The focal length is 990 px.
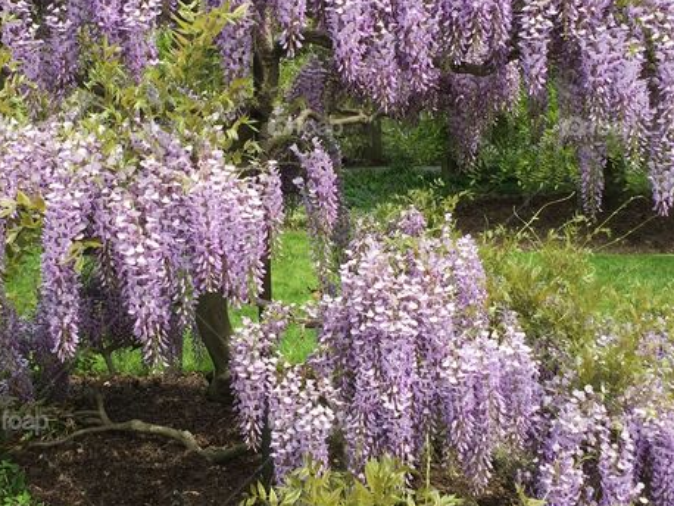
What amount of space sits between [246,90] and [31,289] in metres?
3.16

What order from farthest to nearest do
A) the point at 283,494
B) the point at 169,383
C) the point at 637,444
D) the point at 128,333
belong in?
the point at 169,383 → the point at 128,333 → the point at 637,444 → the point at 283,494

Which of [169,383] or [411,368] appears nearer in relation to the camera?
[411,368]

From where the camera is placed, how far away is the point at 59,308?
3513 millimetres

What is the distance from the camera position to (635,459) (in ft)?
11.9

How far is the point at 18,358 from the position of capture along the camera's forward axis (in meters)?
4.89

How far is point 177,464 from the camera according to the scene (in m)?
4.92

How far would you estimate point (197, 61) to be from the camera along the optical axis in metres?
3.59

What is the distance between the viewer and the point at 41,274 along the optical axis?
3428mm

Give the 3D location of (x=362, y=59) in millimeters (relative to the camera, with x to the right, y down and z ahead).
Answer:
(97, -750, 3825)

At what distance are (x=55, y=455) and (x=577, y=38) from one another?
3274mm

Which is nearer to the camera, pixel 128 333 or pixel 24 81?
pixel 24 81

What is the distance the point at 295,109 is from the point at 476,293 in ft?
3.72

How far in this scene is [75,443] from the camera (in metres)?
5.23

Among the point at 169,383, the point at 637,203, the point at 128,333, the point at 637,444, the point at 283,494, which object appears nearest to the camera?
the point at 283,494

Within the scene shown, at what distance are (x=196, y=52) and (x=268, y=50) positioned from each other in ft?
1.79

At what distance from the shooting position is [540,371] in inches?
154

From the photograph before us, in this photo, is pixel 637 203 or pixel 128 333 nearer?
pixel 128 333

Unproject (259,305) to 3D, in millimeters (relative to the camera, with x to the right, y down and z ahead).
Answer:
(-310, 207, 3944)

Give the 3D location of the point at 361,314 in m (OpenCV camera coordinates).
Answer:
(0.08, 0.22, 3.57)

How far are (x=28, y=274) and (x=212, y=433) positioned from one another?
2.03m

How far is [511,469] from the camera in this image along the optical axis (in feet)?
13.4

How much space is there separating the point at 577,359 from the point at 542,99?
3.89 feet
